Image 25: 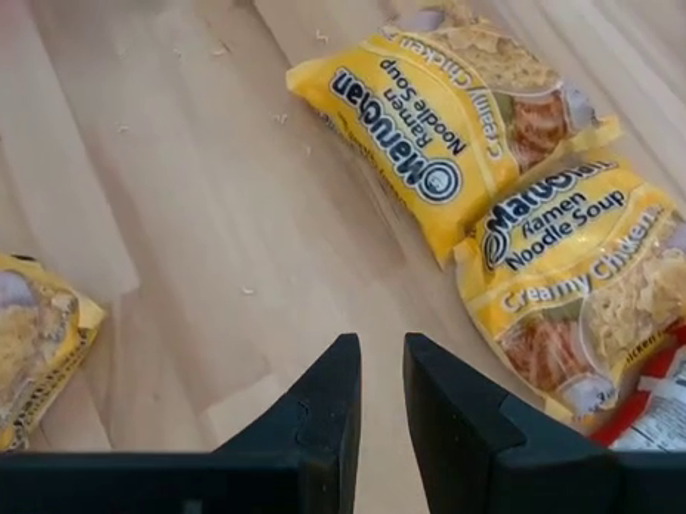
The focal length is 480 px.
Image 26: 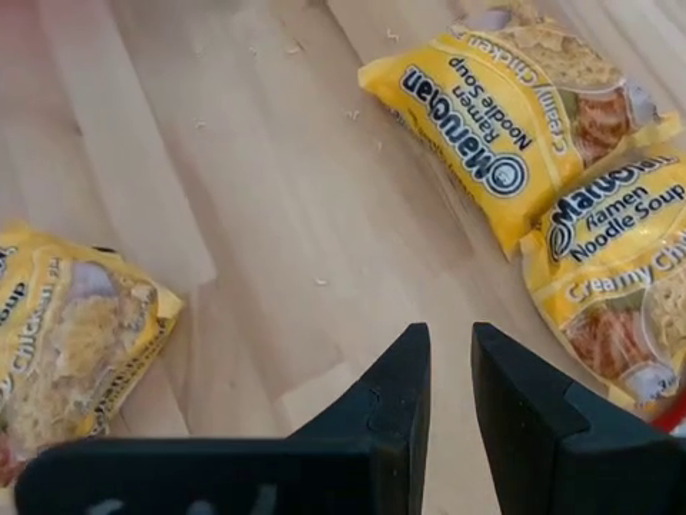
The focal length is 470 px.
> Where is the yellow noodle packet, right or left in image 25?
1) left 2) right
2
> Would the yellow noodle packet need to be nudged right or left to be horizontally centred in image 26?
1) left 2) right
1
